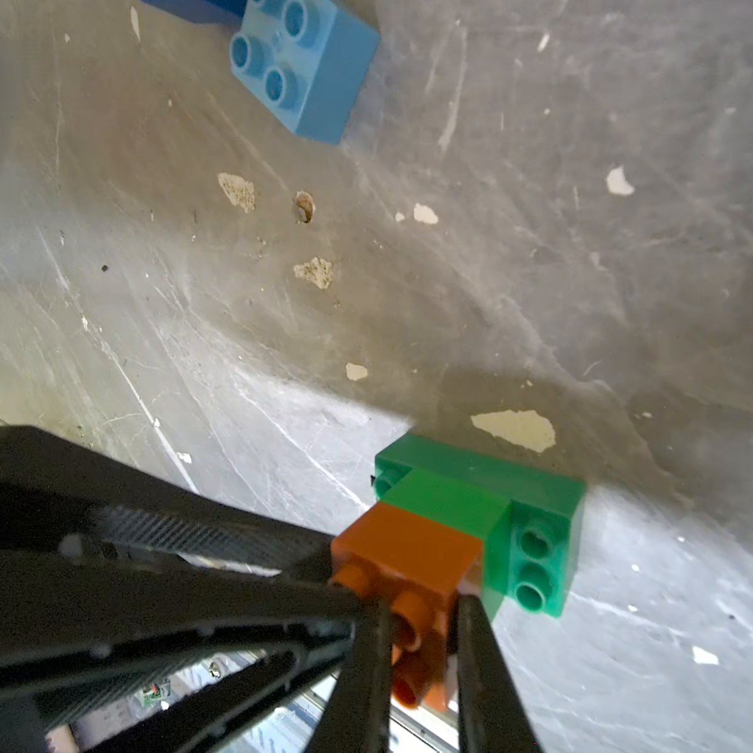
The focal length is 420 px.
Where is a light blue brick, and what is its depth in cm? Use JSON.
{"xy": [304, 48], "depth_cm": 10.7}
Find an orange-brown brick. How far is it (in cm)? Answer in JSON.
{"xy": [408, 560], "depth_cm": 9.3}
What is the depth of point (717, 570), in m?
0.101
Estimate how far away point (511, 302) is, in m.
0.108
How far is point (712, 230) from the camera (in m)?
0.084
